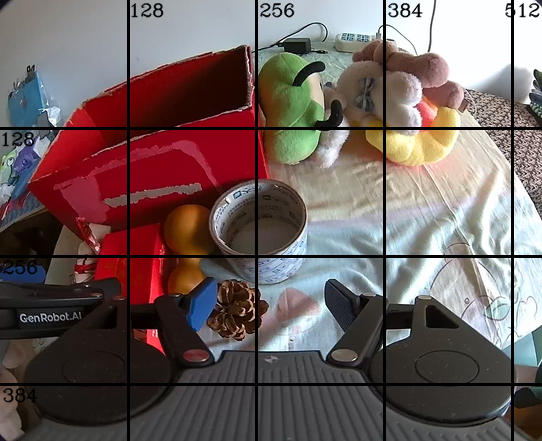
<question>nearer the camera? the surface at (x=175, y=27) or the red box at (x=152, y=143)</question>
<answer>red box at (x=152, y=143)</answer>
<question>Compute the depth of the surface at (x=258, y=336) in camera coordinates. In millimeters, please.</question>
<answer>201</answer>
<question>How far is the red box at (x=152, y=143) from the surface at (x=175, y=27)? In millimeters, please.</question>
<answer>592</answer>
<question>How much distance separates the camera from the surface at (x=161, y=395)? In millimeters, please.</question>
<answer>38</answer>
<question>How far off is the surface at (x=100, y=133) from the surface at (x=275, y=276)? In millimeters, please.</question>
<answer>367</answer>
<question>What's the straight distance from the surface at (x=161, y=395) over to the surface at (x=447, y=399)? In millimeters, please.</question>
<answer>60</answer>
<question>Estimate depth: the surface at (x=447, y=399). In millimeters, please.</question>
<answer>33</answer>
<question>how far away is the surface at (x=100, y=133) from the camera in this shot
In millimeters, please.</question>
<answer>332</answer>
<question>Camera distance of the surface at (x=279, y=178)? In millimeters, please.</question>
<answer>298</answer>
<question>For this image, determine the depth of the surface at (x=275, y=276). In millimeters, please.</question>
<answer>218</answer>
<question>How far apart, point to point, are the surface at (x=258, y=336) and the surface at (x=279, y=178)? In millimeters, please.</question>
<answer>179</answer>
